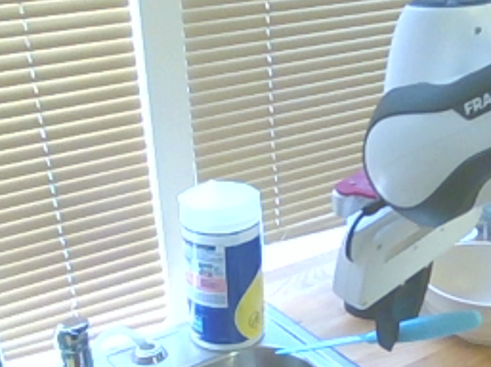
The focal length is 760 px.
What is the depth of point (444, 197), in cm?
50.4
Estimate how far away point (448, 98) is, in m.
0.48
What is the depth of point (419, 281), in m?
0.75
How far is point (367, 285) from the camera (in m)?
0.66
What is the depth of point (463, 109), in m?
0.47
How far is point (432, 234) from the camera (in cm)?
71.1
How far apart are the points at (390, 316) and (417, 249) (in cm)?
8.4
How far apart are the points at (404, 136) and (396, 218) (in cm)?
15.9
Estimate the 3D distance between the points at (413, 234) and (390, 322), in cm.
11.0
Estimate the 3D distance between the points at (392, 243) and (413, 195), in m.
0.15
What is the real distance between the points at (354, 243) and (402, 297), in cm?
12.1
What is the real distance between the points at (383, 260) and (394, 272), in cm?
2.8
